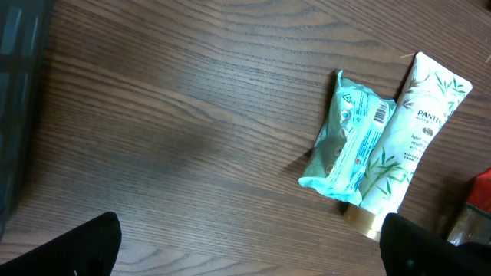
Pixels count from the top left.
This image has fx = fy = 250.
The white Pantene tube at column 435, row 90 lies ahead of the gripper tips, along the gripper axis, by 201 millimetres.
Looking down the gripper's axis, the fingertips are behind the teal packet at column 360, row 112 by 162 millimetres.
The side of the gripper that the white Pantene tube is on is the right.
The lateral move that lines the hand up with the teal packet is 114 millimetres right.
